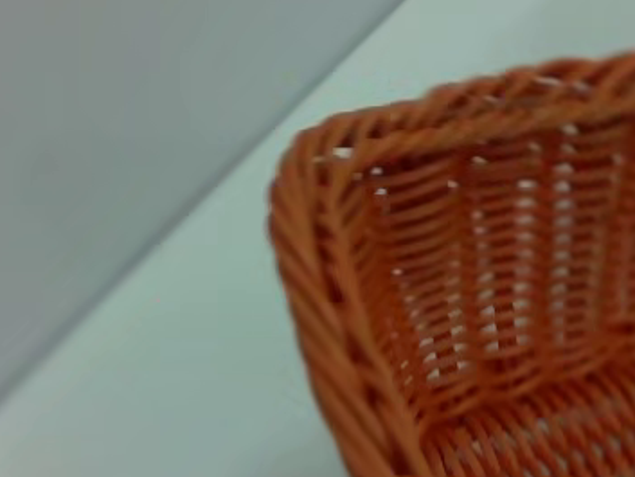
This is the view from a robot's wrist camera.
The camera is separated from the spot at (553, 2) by 0.49 m.
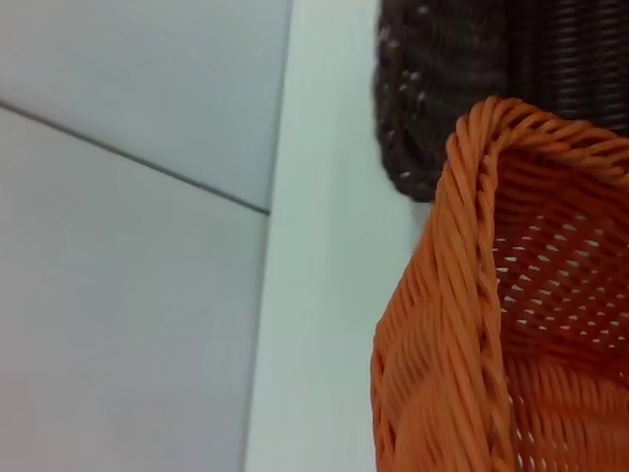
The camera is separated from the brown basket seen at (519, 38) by 0.49 m.
